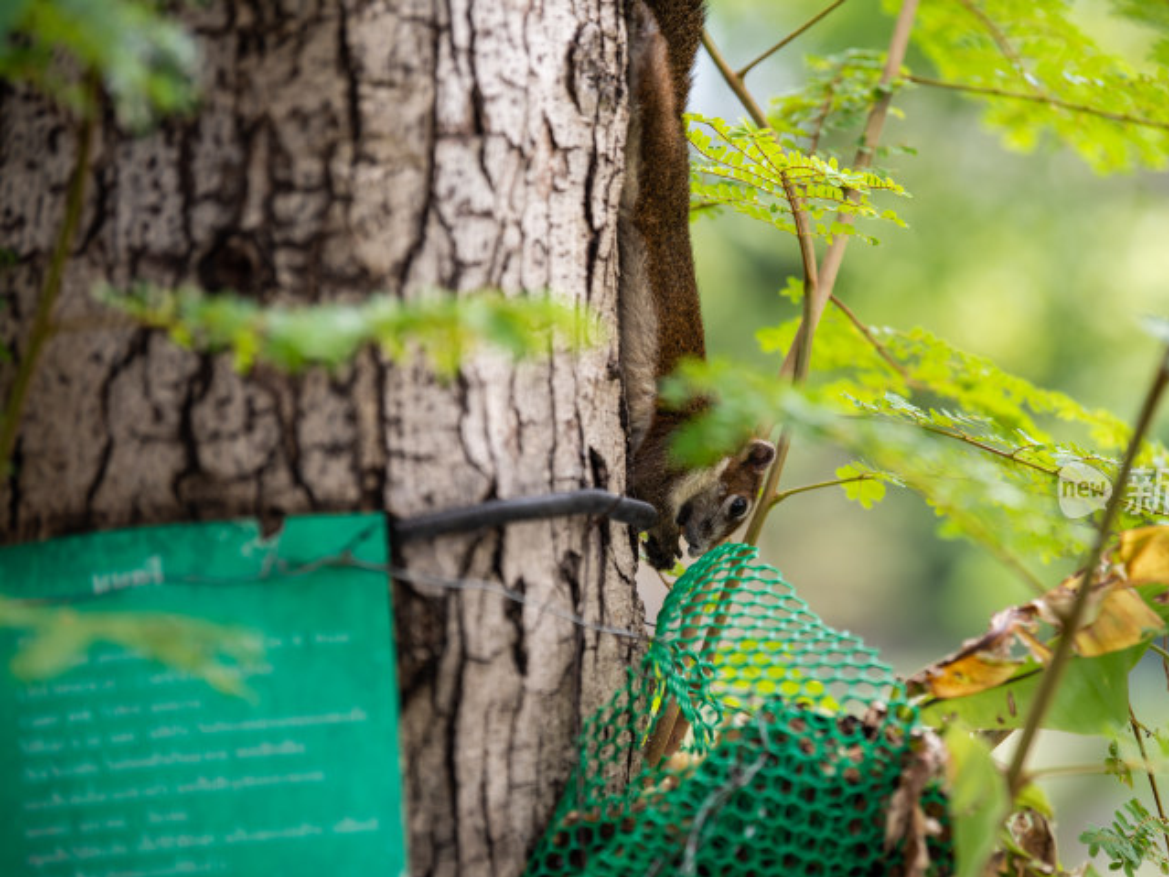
Checking: how far is the dry brown leaf at <915, 841> from my camera right now? No need to be exact. Write numbers in words. one thousand twelve millimetres
What depth does the camera see the twig at <1138, 433> at? No need to be exact. Write numbers in words. nine hundred twenty-one millimetres
depth of the thin wire at <493, 588>
No need to be exact. Write numbers in words. one thousand sixty-four millimetres
